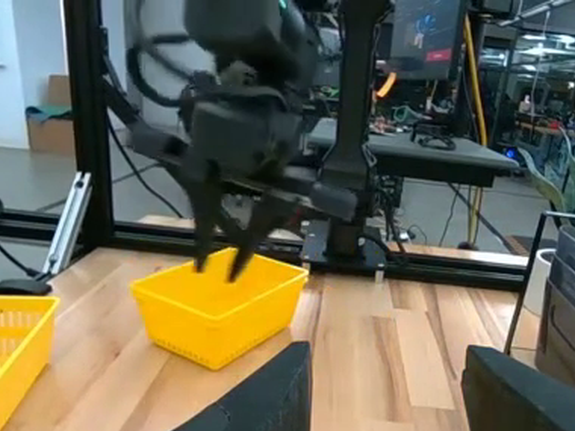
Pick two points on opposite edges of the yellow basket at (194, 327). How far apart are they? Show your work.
Physical size ≈ 16.8 cm
Edge pixels: (148, 335), (306, 277)
Apparent size = √((306 - 148)² + (335 - 277)²) = 168 px
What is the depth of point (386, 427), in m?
0.410
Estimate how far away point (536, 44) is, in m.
4.129
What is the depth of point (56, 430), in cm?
36.2
